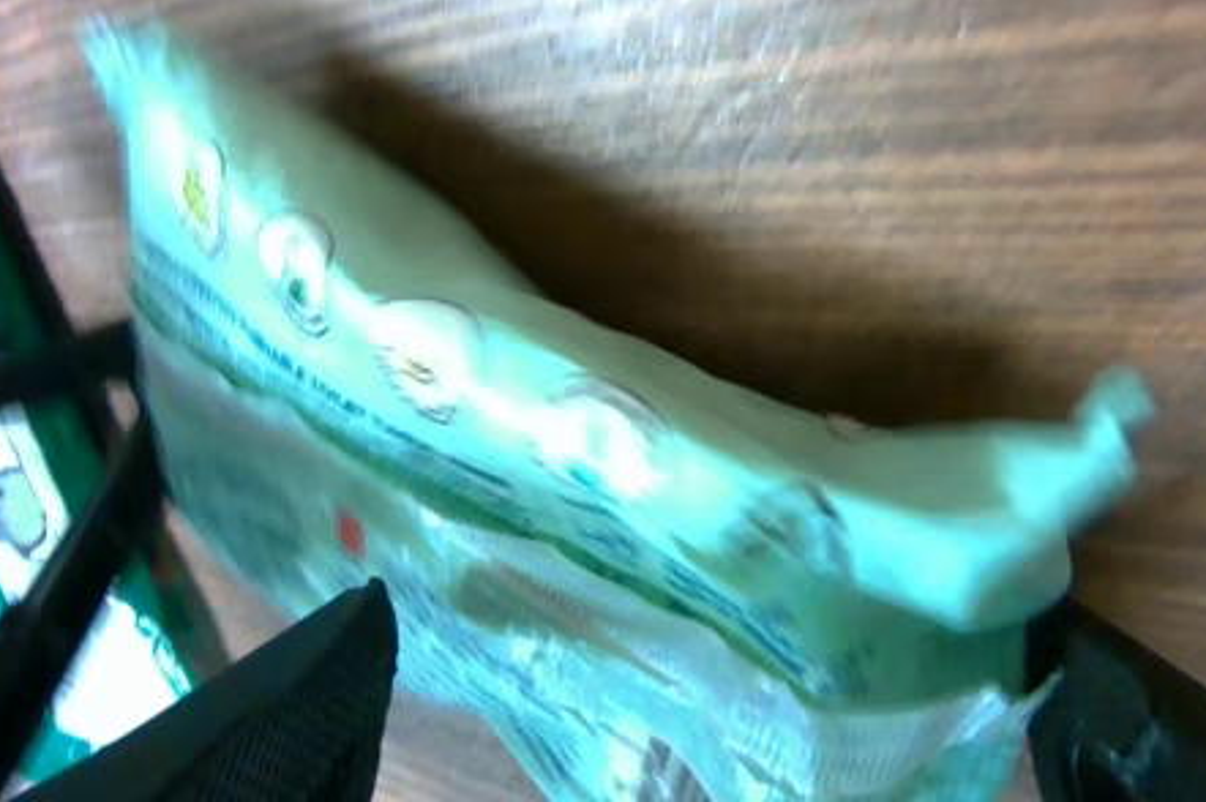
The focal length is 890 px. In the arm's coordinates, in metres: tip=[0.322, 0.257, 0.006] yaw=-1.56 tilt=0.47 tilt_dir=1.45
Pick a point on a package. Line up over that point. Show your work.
Package: pixel (672, 544)
Going straight down, the gripper lands at: (707, 633)
Offset right in the picture: about 0.000 m
Offset up in the picture: about 0.017 m
Picture right, in the arm's axes = (cos(yaw), sin(yaw)) = (cos(-1.56), sin(-1.56)) = (0.011, -1.000)
Picture up, in the arm's axes = (-sin(yaw), cos(yaw)) = (1.000, 0.011)
Move = offset right * picture right + offset up * picture up = 0.000 * (0.011, -1.000) + 0.017 * (1.000, 0.011) = (0.017, 0.000) m
New position = tip + move = (0.322, 0.257) + (0.017, 0.000) = (0.339, 0.257) m
Length of the move = sqrt(0.017^2 + 0.000^2) = 0.017 m
Lined up before moving (within 0.02 m)? 0.017 < 0.02, so yes
